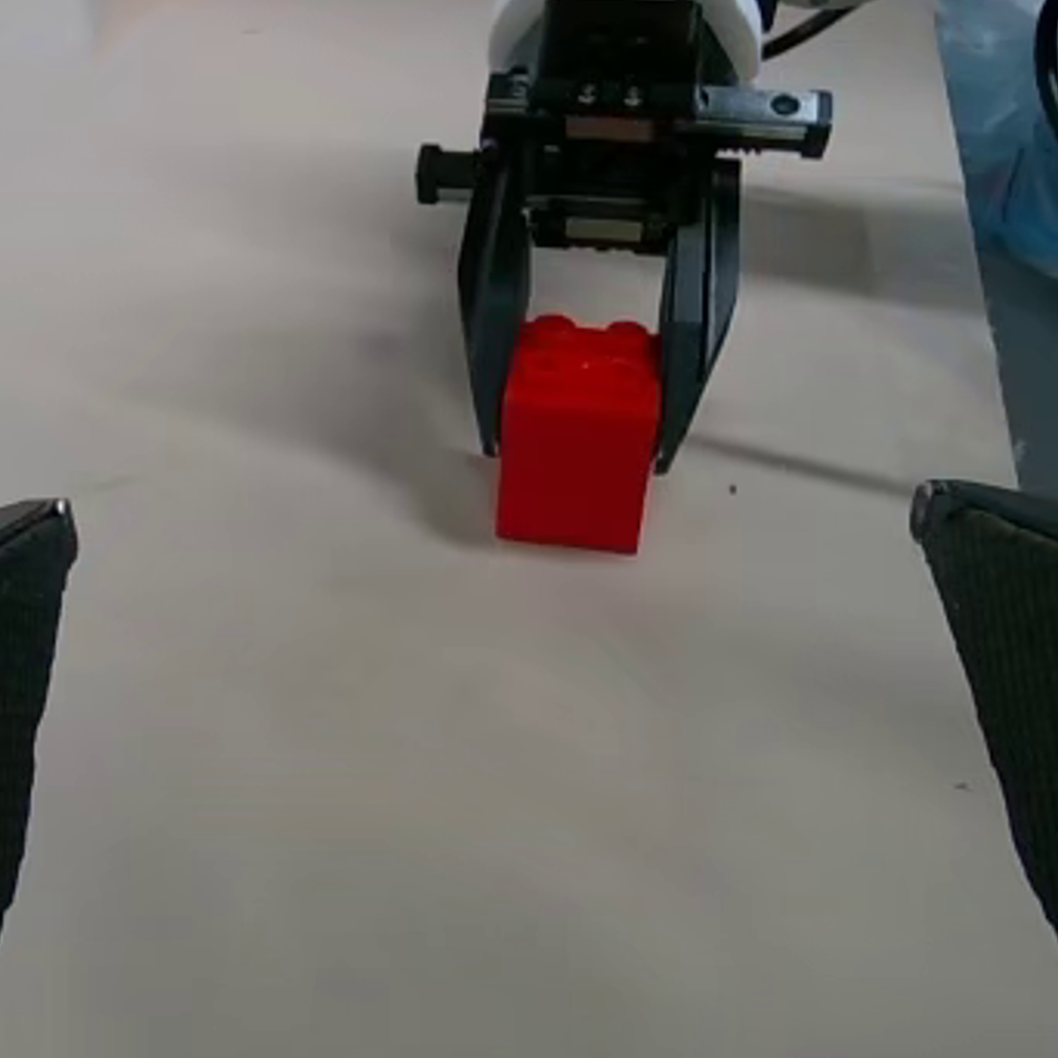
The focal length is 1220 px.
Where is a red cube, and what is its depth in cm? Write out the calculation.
Location: (586, 391)
Edges: (569, 544), (590, 329)
Size in pixels = sqrt((590 - 569)^2 + (544 - 329)^2) = 216 px
Physical size ≈ 4.6 cm
Distance from the camera = focal length * physical size / size in pixels = 1220 * 4.6 / 216 = 26.0 cm
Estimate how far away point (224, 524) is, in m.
0.271
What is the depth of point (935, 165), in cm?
42.0
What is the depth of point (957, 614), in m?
0.093
